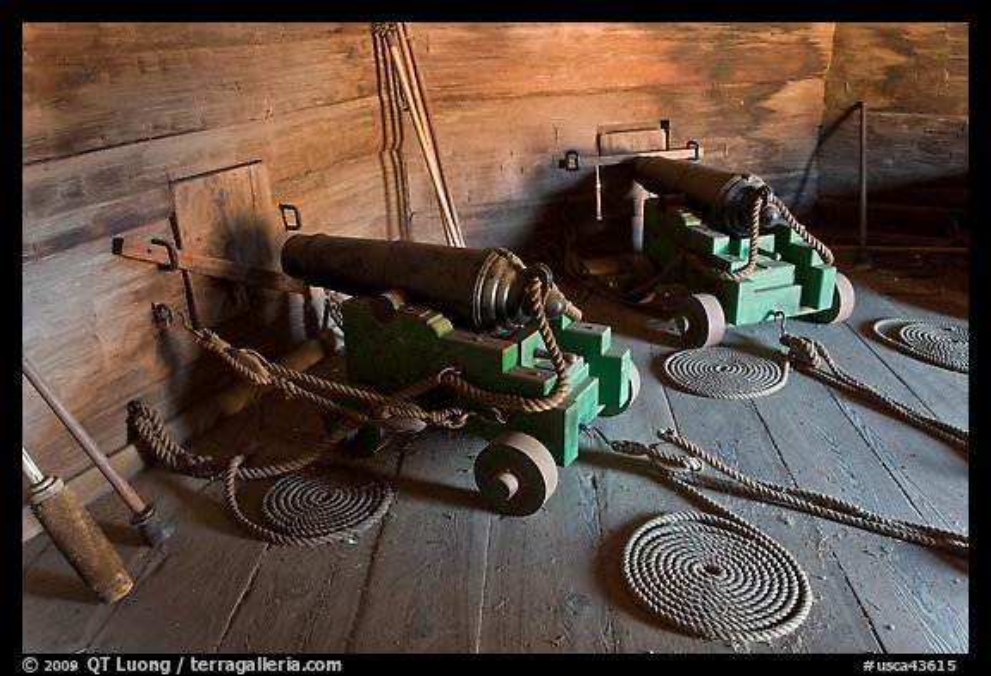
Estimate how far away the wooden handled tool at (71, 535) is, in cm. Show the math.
Edge pixels: (22, 453), (126, 595)
Physical size parallel to the image plane: about 39.3 cm
Size in pixels = sqrt((126 - 22)^2 + (595 - 453)^2) = 176 px
Focal length: about 800 px
Distance from the camera = focal length * physical size / size in pixels = 800 * 39.3 / 176 = 178.6 cm
